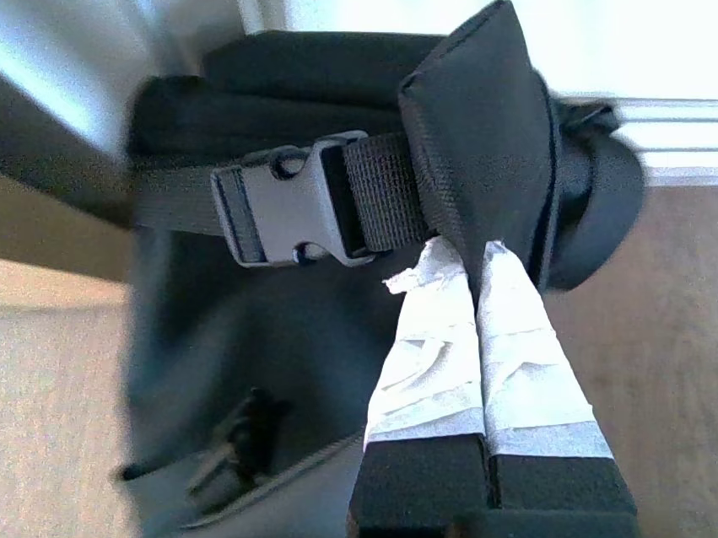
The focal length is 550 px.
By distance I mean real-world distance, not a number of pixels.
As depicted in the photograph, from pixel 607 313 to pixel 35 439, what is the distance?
710mm

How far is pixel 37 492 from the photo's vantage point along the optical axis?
0.622 meters

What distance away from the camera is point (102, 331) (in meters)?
0.651

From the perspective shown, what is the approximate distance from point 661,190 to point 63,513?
851 mm

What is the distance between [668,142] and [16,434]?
0.851 meters

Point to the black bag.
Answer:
(252, 336)

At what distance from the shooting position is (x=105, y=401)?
642 millimetres

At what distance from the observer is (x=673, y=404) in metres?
0.720

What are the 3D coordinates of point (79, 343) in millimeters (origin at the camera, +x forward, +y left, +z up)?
(648, 310, -84)

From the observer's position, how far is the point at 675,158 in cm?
70.0

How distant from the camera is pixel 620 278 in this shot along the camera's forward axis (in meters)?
0.741

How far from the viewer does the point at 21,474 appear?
623 mm

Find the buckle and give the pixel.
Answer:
(287,209)

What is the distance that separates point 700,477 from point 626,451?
0.119 m

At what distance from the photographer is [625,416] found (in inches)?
28.03

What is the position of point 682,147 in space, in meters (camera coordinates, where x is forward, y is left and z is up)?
(0.706, -0.435, 0.165)
